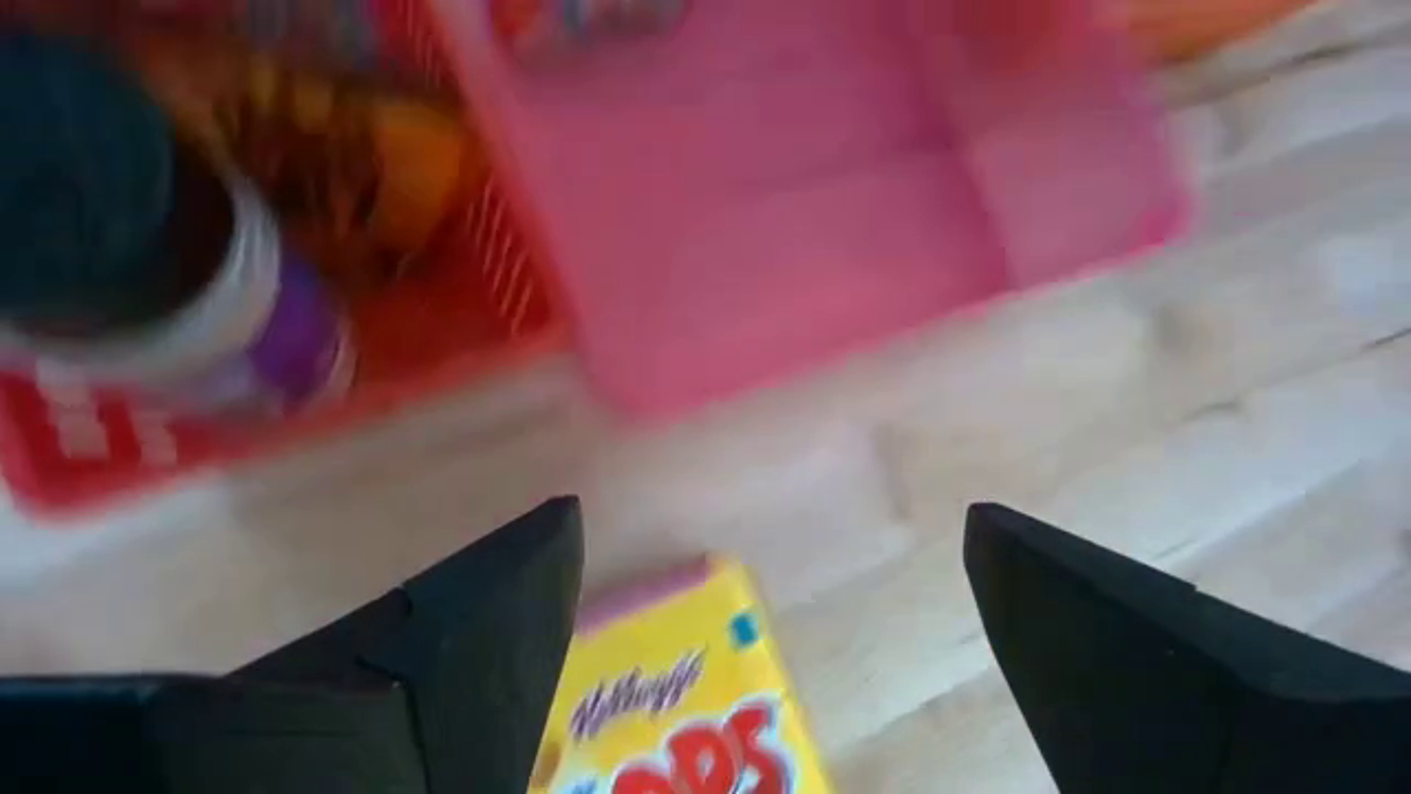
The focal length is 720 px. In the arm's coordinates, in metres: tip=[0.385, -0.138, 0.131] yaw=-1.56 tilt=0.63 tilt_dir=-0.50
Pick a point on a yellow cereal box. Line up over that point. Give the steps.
Yellow cereal box: at (686, 717)
Spot straight below the gripper: (619, 537)
Gap right in the image: about 0.008 m
Gap up in the image: about -0.044 m
Image right, in the arm's axes = (cos(yaw), sin(yaw)) = (cos(-1.56), sin(-1.56)) = (0.011, -1.000)
Image up, in the arm's axes = (-sin(yaw), cos(yaw)) = (1.000, 0.011)
Move = gap right * image right + gap up * image up = 0.008 * (0.011, -1.000) + (-0.044) * (1.000, 0.011) = (-0.044, -0.008) m
Target = tip + move = (0.385, -0.138) + (-0.044, -0.008) = (0.341, -0.146) m
Length of the move = sqrt((-0.044)^2 + (-0.008)^2) = 0.045 m
Lined up already (within 0.02 m)? 0.045 >= 0.02, so no
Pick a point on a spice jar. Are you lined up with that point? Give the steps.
Spice jar: at (133, 243)
Spot straight below the gripper: (619, 537)
Gap right in the image: about -0.092 m
Gap up in the image: about 0.039 m
Image right, in the arm's axes = (cos(yaw), sin(yaw)) = (cos(-1.56), sin(-1.56)) = (0.011, -1.000)
Image up, in the arm's axes = (-sin(yaw), cos(yaw)) = (1.000, 0.011)
Move = gap right * image right + gap up * image up = -0.092 * (0.011, -1.000) + 0.039 * (1.000, 0.011) = (0.038, 0.092) m
Target = tip + move = (0.385, -0.138) + (0.038, 0.092) = (0.423, -0.046) m
Length of the move = sqrt(0.038^2 + 0.092^2) = 0.100 m
Lined up (within 0.02 m)? 0.100 >= 0.02, so no
